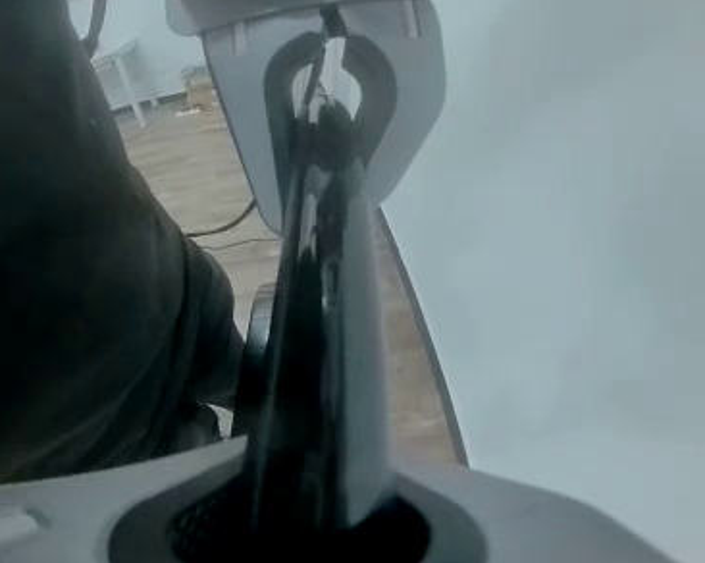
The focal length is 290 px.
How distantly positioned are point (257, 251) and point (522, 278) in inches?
49.46

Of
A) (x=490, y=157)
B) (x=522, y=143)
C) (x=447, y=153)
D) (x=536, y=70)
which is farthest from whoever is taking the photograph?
(x=447, y=153)

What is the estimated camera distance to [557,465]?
1.669 feet

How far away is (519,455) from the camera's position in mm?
633

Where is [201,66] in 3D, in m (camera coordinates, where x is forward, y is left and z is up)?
(2.312, 1.458, 2.222)

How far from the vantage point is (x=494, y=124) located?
24.54 inches

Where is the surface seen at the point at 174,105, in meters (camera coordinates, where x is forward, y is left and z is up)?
(2.444, 1.820, 1.907)

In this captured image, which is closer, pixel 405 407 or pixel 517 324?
pixel 517 324

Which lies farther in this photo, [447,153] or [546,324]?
[447,153]

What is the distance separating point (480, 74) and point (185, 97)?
3138 mm

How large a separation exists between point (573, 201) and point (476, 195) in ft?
1.002

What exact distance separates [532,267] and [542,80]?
376mm

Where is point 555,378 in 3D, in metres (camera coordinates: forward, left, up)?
(0.542, -0.432, -0.198)

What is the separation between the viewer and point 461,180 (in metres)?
0.808

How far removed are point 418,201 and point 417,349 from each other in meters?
0.569

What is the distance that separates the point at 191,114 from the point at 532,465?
10.908ft

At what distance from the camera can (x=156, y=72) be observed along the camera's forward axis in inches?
87.27

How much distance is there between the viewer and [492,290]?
2.439 feet

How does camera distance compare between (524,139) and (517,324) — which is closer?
(524,139)

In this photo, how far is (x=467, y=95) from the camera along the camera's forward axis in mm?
686

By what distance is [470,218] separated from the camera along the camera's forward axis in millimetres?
797

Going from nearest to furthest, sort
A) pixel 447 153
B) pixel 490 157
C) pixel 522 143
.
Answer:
pixel 522 143 < pixel 490 157 < pixel 447 153

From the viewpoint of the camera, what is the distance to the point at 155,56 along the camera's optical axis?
2.099 m
